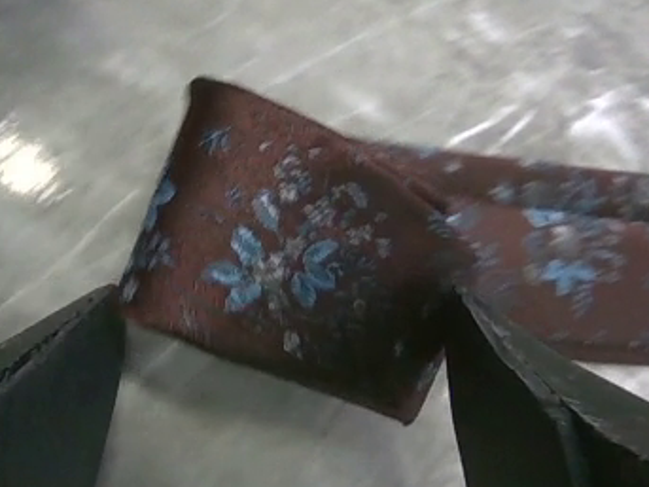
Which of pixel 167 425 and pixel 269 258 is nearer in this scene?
pixel 269 258

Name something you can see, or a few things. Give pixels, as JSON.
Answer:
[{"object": "tie", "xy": [292, 249]}]

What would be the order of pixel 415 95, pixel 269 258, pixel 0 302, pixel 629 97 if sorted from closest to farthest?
1. pixel 269 258
2. pixel 0 302
3. pixel 415 95
4. pixel 629 97

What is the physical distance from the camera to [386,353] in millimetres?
134

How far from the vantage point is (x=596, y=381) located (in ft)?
0.323

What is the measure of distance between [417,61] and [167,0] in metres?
0.065

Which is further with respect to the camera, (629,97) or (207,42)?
(629,97)

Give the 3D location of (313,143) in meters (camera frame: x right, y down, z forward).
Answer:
(-0.002, -0.017, 0.124)

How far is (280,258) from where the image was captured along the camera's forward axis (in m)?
0.123

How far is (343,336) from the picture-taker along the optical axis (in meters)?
0.129

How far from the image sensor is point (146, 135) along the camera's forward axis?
159mm

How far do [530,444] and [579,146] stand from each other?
13.5cm

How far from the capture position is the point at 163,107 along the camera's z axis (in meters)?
0.162

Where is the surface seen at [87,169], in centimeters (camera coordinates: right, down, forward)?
(-4.9, -1.5, 15.4)

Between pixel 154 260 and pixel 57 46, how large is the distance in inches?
2.47

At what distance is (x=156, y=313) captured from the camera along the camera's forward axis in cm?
11.8

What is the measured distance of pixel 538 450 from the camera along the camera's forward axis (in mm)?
90

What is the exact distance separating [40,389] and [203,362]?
0.187ft
